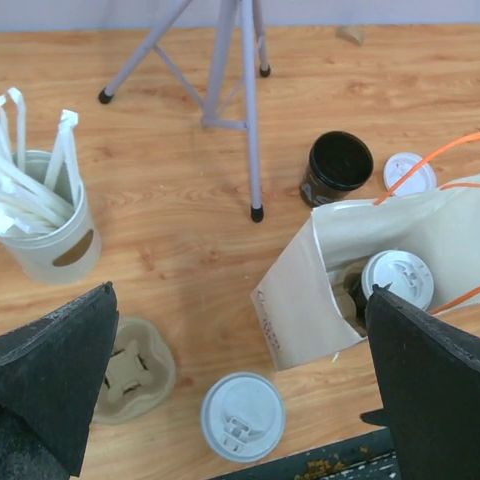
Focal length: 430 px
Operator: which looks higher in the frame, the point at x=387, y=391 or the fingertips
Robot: the fingertips
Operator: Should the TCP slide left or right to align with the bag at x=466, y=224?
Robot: right
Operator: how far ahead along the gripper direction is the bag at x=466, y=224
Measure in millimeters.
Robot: ~227 mm
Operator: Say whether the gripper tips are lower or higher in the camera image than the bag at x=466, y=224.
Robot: lower
